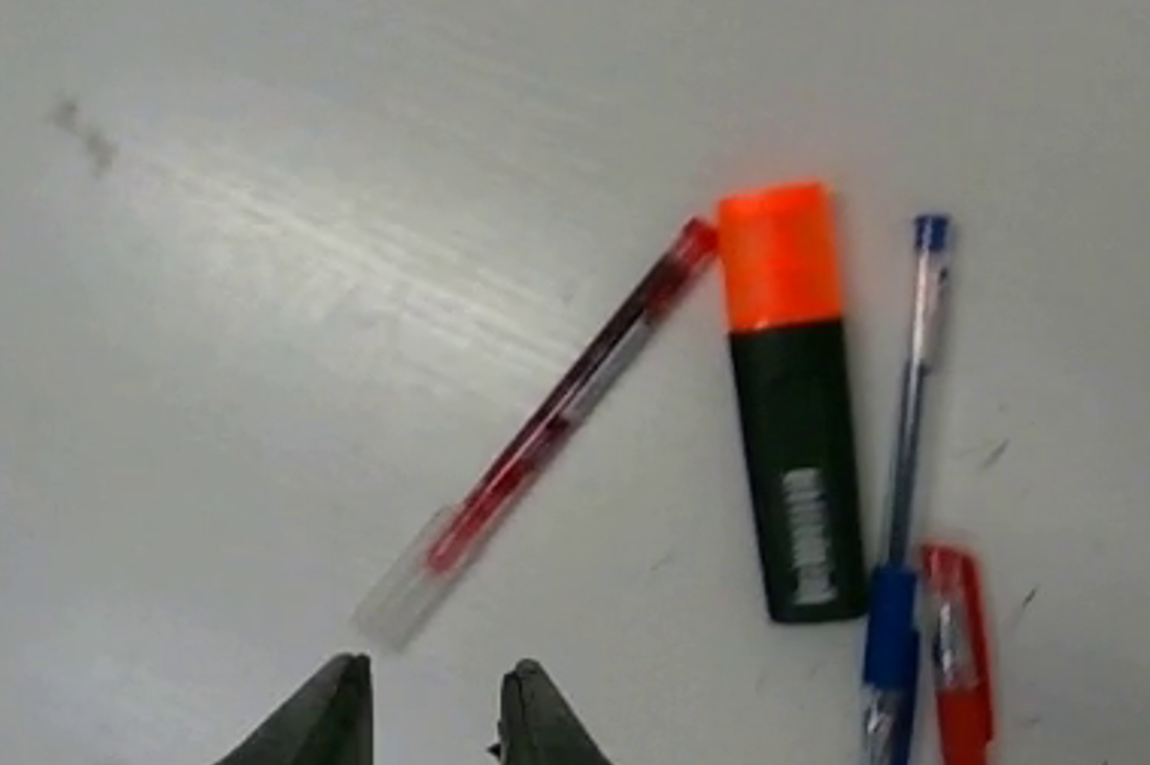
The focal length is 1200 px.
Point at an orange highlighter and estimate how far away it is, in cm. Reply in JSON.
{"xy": [778, 235], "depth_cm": 27.6}
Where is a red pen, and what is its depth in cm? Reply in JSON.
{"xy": [462, 526], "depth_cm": 31.8}
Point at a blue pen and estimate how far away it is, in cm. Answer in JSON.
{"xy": [893, 584], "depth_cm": 28.5}
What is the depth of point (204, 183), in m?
0.330
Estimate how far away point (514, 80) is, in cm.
30.4
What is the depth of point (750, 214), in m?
0.278
